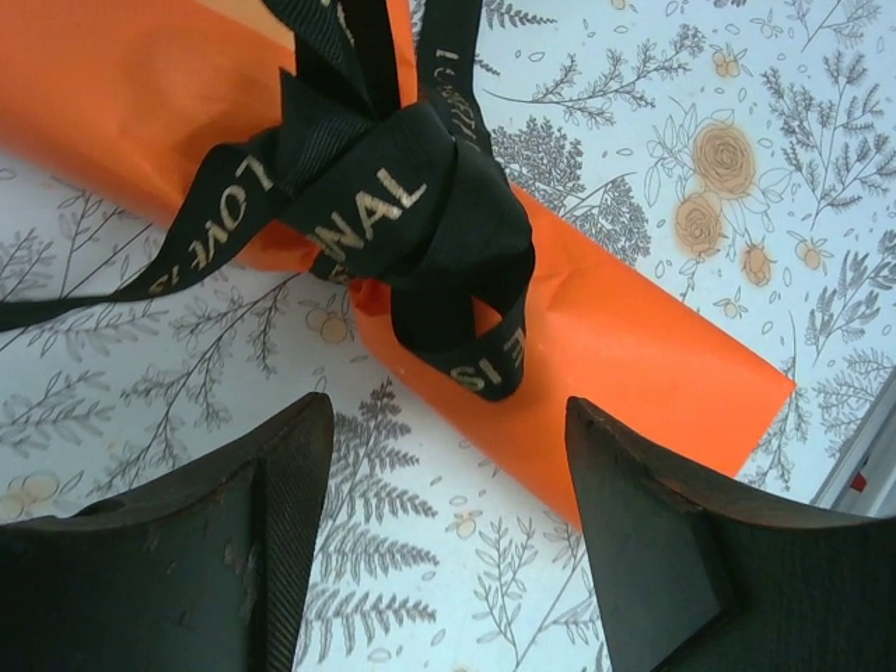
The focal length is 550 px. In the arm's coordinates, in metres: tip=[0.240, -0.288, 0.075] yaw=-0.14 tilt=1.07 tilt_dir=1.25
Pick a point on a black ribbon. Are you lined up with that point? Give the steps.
Black ribbon: at (406, 202)
Spot straight below the gripper: (398, 413)
Gap right in the picture ≈ -0.019 m
Gap up in the picture ≈ 0.043 m
Picture right, in the arm's axes = (cos(yaw), sin(yaw)) = (cos(-0.14), sin(-0.14)) = (0.990, -0.140)
Picture up, in the arm's axes = (-sin(yaw), cos(yaw)) = (0.140, 0.990)
Move = gap right × picture right + gap up × picture up = -0.019 × (0.990, -0.140) + 0.043 × (0.140, 0.990) = (-0.013, 0.045) m
Goal = tip + move = (0.240, -0.288) + (-0.013, 0.045) = (0.227, -0.243) m
Length of the move = √((-0.013)² + 0.045²) = 0.047 m
Lined up (within 0.02 m)? 0.047 ≥ 0.02, so no
